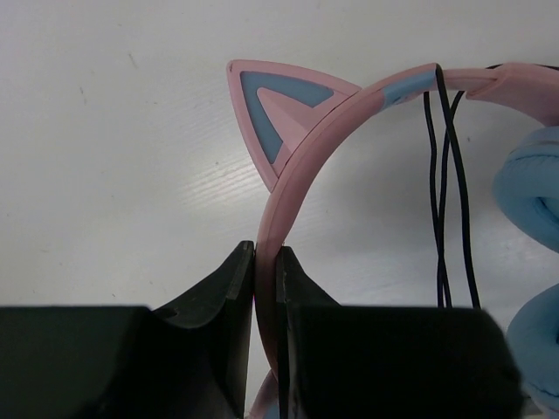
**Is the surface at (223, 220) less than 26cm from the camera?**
No

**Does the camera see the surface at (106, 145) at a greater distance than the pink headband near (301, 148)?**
Yes

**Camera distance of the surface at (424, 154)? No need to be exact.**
It's 28cm away.

